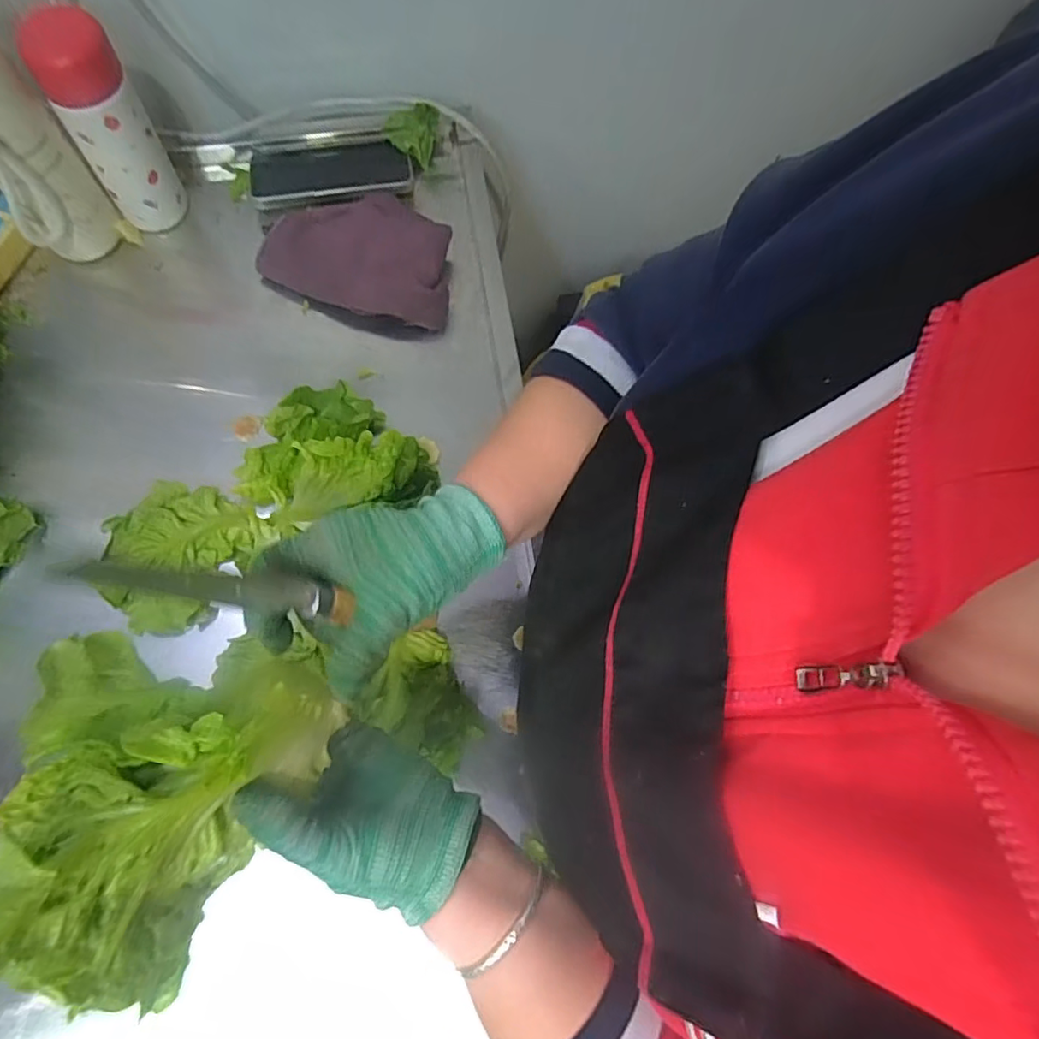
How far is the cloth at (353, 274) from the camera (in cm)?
55.3
